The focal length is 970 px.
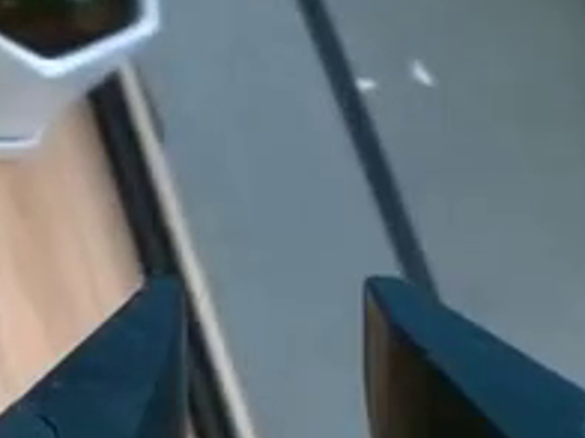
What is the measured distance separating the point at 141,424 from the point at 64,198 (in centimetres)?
53.9

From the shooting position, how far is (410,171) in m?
2.073

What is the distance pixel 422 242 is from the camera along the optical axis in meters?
2.020

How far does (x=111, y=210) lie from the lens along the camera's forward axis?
2.003ft

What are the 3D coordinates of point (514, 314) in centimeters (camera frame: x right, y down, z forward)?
(45.7, 19.6, 210.6)

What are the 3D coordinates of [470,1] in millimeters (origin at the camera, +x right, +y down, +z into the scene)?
(426, -535, 2390)

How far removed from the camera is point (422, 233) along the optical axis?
2.029 m

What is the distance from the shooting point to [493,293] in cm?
209.1

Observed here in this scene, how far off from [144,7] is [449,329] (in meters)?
0.427

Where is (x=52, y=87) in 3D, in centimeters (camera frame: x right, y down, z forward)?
(-12.2, -6.6, 47.4)

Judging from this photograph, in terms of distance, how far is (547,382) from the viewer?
3.24 inches

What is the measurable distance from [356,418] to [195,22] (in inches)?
31.66

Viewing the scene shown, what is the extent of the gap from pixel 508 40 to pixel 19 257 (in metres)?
2.043

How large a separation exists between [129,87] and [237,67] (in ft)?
4.209

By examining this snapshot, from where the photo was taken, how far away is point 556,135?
7.889 feet

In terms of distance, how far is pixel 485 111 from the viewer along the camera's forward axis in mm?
2281

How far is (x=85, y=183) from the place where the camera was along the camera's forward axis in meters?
0.604
